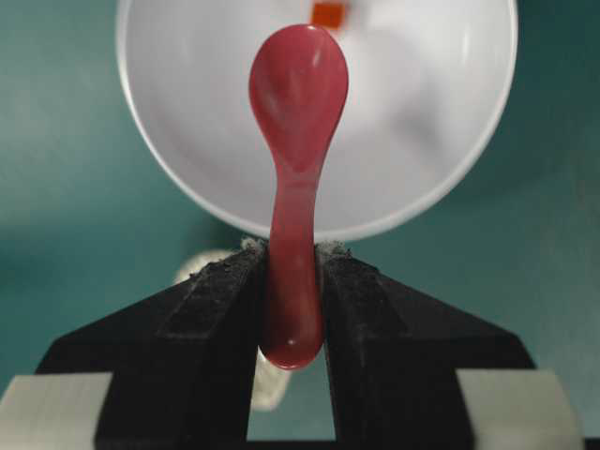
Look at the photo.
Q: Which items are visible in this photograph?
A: A red spoon held by black gripper fingers, a white bowl, a small orange object and a partly hidden pale object are visible on a green surface.
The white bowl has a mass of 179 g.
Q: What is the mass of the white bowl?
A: The mass of the white bowl is 179 g.
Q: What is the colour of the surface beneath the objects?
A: The surface is a dark bluish green.
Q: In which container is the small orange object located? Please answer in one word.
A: Bowl
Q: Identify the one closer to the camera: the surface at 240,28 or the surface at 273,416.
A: It looks like the surface at 240,28 is nearer.
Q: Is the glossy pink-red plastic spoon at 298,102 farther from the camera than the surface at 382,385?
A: Yes.
